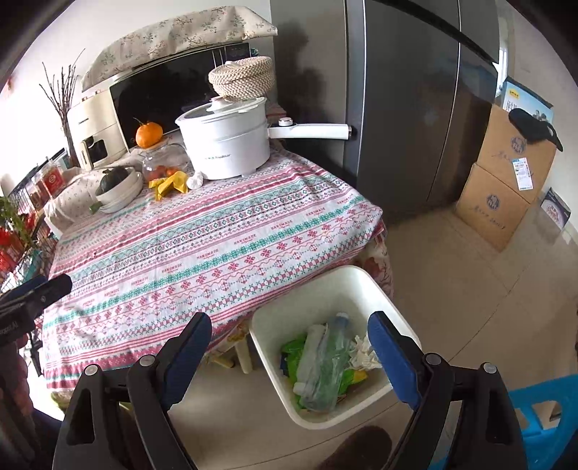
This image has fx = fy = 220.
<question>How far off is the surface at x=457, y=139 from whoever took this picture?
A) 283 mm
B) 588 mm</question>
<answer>B</answer>
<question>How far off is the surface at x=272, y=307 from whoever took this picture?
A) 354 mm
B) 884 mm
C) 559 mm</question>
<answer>A</answer>
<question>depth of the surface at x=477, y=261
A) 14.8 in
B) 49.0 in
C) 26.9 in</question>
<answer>C</answer>
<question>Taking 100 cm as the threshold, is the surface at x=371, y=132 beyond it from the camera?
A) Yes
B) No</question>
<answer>B</answer>
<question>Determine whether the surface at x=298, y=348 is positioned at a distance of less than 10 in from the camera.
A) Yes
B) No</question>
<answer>B</answer>
